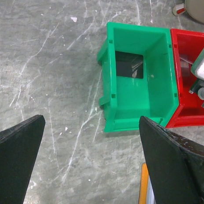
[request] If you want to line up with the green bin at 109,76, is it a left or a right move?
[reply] right
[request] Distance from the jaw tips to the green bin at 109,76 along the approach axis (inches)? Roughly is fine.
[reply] 5
